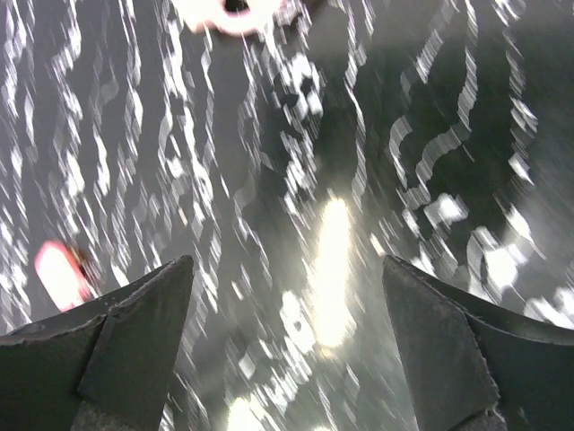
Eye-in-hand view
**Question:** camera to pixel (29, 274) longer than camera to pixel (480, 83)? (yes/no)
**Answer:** Yes

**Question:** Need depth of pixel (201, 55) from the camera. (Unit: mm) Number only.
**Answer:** 312

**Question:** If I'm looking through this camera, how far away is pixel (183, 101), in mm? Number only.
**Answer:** 327

